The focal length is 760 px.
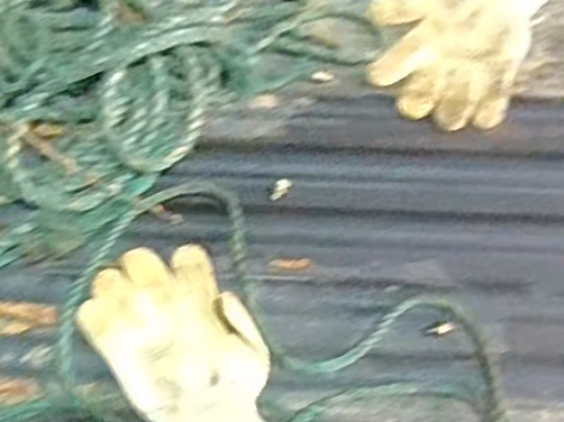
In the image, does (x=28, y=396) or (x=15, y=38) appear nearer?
(x=28, y=396)

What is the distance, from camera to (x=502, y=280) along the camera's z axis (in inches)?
30.77

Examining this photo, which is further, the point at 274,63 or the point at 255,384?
the point at 274,63

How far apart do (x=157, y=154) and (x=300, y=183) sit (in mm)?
150

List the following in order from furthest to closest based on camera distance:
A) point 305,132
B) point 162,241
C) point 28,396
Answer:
1. point 305,132
2. point 162,241
3. point 28,396

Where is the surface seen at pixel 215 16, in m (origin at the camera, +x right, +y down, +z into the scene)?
(-0.073, -0.204, 0.830)

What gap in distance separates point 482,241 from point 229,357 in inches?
11.26

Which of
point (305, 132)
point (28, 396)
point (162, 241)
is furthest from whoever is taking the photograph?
point (305, 132)

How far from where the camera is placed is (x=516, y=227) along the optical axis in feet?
2.681

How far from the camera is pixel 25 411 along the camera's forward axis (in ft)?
2.204

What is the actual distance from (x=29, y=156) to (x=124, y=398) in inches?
10.62

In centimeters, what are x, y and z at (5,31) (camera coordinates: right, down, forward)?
(-28.5, -18.4, 77.3)

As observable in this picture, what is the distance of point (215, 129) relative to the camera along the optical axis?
2.662 feet

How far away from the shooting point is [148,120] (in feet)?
2.554

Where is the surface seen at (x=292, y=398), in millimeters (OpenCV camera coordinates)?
(10, 175, 701)

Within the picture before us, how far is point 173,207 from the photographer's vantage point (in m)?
0.762

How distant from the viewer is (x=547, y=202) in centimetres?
83.2

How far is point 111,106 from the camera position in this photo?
2.536 feet

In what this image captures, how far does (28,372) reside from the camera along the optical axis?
27.22 inches

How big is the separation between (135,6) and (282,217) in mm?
276

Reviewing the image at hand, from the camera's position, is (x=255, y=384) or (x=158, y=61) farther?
(x=158, y=61)

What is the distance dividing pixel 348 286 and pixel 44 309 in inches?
11.88

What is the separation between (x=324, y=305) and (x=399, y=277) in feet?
0.266
